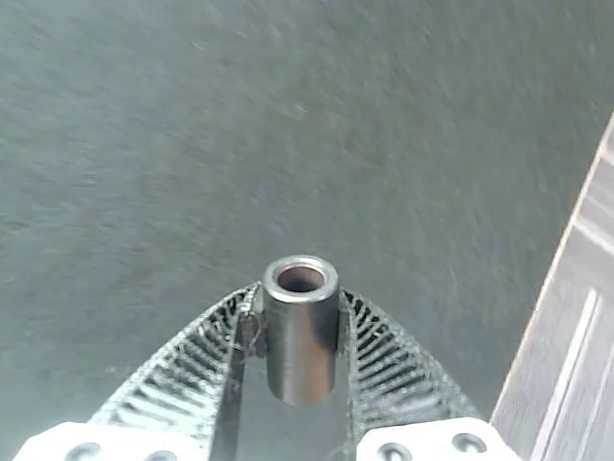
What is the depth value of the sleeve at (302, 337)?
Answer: 11.7 cm
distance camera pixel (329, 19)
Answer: 22.5 cm
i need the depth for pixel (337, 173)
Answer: 20.5 cm
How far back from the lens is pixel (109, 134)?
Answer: 18.2 cm
